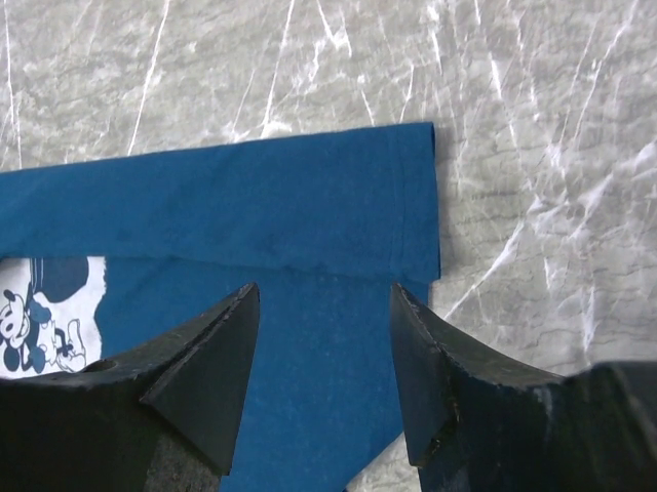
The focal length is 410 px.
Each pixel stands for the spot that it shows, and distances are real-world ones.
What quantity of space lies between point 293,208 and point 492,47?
14.5 centimetres

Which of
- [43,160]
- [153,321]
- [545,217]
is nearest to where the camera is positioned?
[545,217]

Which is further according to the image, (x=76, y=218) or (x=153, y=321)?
(x=76, y=218)

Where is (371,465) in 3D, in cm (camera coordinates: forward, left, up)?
(24.3, -2.1, -13.5)

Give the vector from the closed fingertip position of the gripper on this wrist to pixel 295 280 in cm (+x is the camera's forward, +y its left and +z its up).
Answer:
(10.9, 2.1, -0.5)

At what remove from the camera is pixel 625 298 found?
196mm

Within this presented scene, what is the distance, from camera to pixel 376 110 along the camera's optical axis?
9.62 inches

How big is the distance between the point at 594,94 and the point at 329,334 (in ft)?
0.636

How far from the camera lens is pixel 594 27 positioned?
20.1 centimetres

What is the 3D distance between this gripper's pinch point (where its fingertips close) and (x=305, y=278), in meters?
0.107

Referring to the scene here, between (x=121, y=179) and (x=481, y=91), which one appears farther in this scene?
(x=121, y=179)

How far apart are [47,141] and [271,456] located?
334 millimetres

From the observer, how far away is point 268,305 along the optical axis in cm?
26.6

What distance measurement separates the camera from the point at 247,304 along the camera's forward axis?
131 mm

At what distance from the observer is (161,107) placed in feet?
1.014

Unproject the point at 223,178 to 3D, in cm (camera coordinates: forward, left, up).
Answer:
(27.5, 7.7, 4.4)

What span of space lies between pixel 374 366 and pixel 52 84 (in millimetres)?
372

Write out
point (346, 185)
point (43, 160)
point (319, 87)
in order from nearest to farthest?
1. point (346, 185)
2. point (319, 87)
3. point (43, 160)

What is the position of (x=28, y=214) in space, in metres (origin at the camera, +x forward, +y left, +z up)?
(0.354, 0.273, 0.026)

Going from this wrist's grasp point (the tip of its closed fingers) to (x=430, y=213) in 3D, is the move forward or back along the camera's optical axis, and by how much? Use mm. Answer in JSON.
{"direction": "forward", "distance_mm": 75}

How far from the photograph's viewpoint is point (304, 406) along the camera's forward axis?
0.827 ft

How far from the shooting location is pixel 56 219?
0.340 m

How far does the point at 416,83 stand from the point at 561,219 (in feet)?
0.363

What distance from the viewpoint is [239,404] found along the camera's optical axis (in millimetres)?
120

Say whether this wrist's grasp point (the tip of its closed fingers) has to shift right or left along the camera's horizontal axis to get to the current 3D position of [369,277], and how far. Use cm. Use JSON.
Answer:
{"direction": "right", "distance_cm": 2.4}
